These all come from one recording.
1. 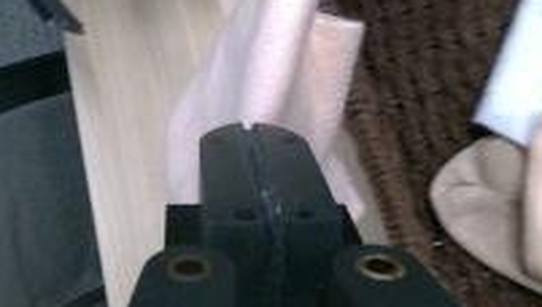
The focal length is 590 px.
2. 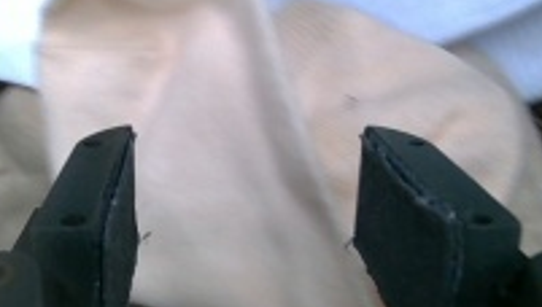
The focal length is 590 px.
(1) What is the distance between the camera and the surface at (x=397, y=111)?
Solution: 14.6 centimeters
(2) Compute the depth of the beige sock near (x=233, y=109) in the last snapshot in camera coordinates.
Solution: 14.1 centimeters
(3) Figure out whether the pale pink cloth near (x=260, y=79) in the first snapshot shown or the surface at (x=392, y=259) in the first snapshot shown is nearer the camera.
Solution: the surface at (x=392, y=259) in the first snapshot shown
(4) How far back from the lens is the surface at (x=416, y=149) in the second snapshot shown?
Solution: 9.6 centimeters
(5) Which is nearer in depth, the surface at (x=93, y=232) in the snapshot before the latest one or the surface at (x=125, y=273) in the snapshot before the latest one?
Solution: the surface at (x=125, y=273) in the snapshot before the latest one
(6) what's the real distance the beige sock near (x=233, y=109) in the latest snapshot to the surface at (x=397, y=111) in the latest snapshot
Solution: 4.0 centimeters
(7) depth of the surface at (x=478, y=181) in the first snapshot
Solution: 30.1 centimeters
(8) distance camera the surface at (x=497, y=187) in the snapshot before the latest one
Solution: 29.9 centimeters
